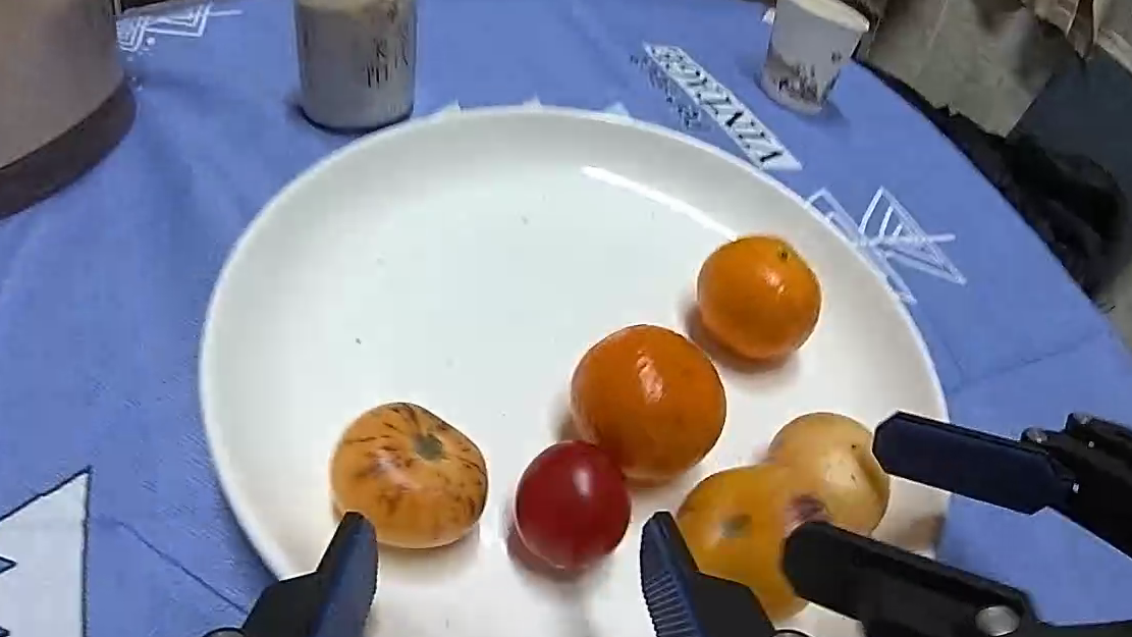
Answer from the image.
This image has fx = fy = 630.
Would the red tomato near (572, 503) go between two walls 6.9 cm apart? yep
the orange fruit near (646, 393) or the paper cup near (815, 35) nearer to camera Going with the orange fruit.
